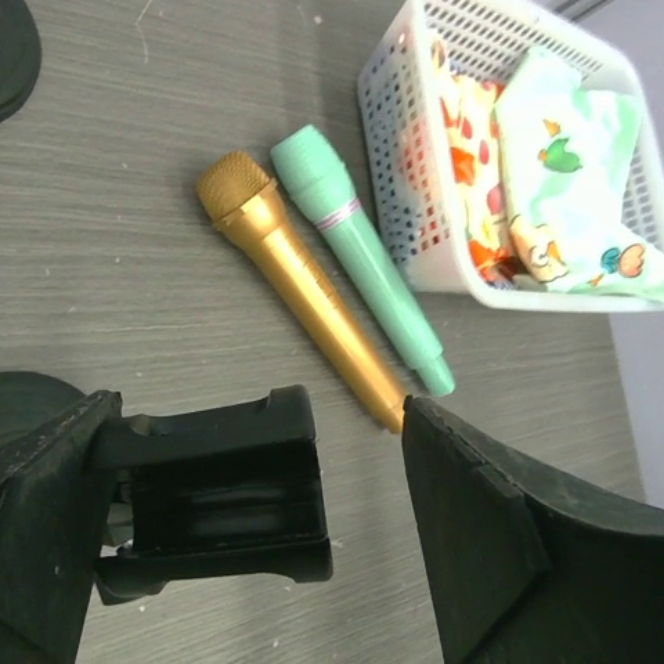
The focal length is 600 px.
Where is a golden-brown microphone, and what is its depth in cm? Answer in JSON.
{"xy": [293, 277], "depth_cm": 39.5}
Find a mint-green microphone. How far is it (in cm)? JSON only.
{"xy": [363, 256], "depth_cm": 43.6}
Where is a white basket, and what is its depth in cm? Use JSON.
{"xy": [383, 152], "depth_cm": 47.0}
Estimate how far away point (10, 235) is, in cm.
32.7
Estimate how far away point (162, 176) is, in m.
0.39
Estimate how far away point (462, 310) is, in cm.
53.7
